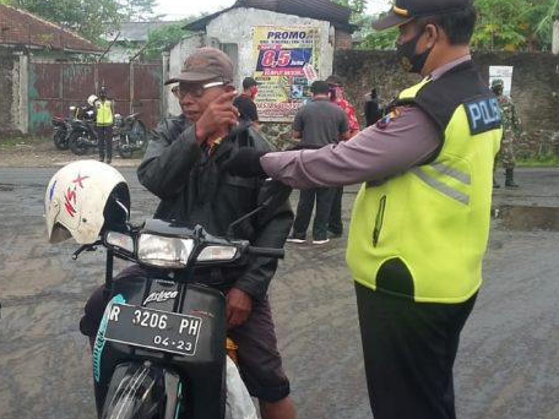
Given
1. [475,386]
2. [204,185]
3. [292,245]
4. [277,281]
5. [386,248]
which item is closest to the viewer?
[386,248]

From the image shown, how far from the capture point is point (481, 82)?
3204 mm

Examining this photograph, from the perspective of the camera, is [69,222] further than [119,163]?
No

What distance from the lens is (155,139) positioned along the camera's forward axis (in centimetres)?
405

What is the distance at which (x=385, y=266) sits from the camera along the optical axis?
10.2ft

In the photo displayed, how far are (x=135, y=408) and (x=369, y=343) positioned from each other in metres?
0.79

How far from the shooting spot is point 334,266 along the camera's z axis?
29.0 ft

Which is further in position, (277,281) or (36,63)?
(36,63)

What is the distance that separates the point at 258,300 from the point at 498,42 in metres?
18.0

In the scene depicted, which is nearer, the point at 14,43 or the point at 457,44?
the point at 457,44

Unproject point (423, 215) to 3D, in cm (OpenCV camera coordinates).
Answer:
(45, 2, 305)

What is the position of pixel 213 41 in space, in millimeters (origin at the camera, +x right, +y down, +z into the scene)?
(-1414, -3630, 21099)

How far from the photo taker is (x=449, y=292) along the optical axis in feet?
10.2

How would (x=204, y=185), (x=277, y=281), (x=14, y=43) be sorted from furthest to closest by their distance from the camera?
(x=14, y=43) → (x=277, y=281) → (x=204, y=185)

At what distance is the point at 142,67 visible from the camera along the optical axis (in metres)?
24.2

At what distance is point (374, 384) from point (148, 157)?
1317mm

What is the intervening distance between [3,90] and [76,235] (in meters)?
22.0

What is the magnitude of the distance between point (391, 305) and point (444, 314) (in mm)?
169

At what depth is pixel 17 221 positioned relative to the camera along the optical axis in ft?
36.6

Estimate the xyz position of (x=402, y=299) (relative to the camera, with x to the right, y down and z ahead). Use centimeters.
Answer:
(39, 28, 310)

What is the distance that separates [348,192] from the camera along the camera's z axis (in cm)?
1463

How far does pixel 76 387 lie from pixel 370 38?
1819 centimetres

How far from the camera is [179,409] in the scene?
11.1ft
